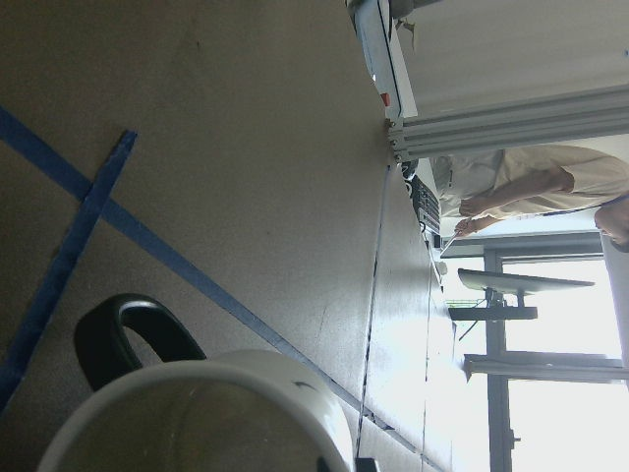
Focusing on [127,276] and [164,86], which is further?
[164,86]

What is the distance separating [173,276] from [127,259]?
3.1 cm

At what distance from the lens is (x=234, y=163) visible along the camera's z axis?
0.953 ft

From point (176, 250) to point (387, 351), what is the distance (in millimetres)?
418

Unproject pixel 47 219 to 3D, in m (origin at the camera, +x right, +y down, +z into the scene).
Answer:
(-0.102, -0.007, 0.174)

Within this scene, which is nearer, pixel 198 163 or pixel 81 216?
pixel 81 216

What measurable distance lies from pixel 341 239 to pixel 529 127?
33.6 cm

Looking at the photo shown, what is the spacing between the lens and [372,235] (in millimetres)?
563

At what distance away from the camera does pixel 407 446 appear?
2.180 feet

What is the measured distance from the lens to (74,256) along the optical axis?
183mm

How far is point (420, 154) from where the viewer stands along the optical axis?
677mm

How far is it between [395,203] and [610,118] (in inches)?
11.60

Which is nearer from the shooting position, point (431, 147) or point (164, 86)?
point (164, 86)

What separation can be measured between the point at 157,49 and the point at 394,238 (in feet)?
1.594

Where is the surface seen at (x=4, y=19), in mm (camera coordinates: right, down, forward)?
(-111, -79, 162)

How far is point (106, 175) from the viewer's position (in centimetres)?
20.0

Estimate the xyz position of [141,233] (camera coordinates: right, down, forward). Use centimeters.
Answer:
(-8.2, -0.2, 21.5)

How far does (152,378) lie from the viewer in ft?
0.400

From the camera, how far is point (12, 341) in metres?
0.159

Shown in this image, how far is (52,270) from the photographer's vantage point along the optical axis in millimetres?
174

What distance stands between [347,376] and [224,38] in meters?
0.327

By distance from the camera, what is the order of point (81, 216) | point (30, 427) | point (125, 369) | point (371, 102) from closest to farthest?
point (125, 369), point (30, 427), point (81, 216), point (371, 102)

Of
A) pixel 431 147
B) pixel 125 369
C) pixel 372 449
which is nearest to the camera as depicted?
pixel 125 369
